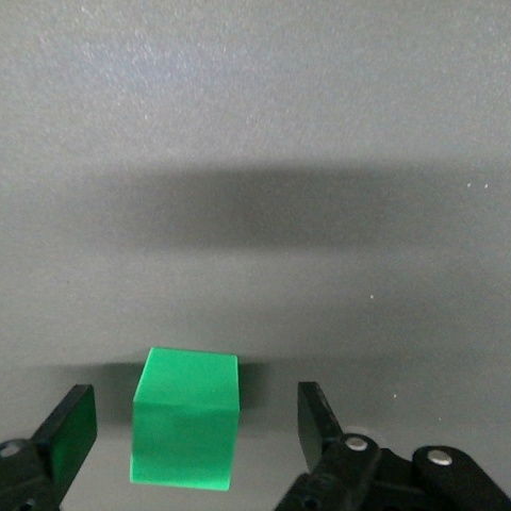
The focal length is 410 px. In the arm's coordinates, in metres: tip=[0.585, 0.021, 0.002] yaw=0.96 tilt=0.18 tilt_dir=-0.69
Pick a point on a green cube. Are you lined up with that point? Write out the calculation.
Green cube: pixel (185, 418)
Going straight down, the gripper lands at: (197, 416)
Error right in the picture ~ -0.001 m
Error up in the picture ~ 0.019 m
Picture right, in the arm's axes = (cos(yaw), sin(yaw)) = (cos(0.96), sin(0.96)) = (0.574, 0.819)
Picture up, in the arm's axes = (-sin(yaw), cos(yaw)) = (-0.819, 0.574)
Move = error right * picture right + error up * picture up = -0.001 * (0.574, 0.819) + 0.019 * (-0.819, 0.574) = (-0.016, 0.010) m
Goal = tip + move = (0.585, 0.021) + (-0.016, 0.010) = (0.569, 0.031) m
Length of the move = sqrt((-0.016)**2 + 0.010**2) = 0.019 m
Lined up (within 0.02 m)? 0.019 < 0.02, so yes
